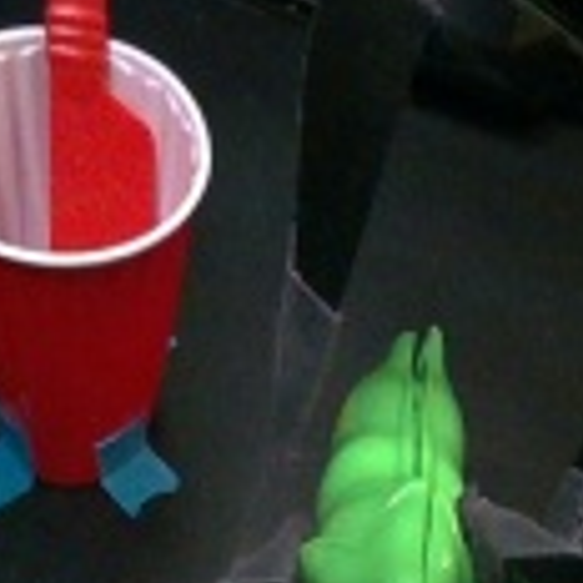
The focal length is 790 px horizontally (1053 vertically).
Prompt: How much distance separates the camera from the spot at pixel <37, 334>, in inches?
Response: around 10.3 inches

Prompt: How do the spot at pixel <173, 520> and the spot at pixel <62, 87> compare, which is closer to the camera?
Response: the spot at pixel <62, 87>

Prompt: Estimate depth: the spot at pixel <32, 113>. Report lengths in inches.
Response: around 11.4 inches

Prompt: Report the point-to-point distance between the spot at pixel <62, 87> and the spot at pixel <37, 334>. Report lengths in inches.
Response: around 2.3 inches

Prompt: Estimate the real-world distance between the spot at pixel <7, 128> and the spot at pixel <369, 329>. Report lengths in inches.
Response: around 7.1 inches

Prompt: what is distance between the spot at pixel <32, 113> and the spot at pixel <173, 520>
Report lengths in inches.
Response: around 5.0 inches

